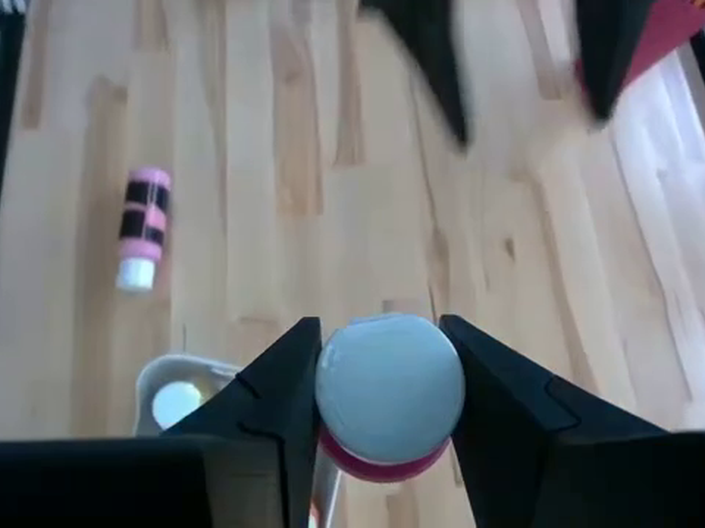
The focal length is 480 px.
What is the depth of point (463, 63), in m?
0.508
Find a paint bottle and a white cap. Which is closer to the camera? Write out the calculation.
Paint bottle: at (143, 229), depth ≈ 37.6 cm
White cap: at (391, 371), depth ≈ 8.5 cm
Depths: 8.5 < 37.6
Closer: white cap
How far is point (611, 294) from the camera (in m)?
0.449
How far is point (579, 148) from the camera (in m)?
0.494
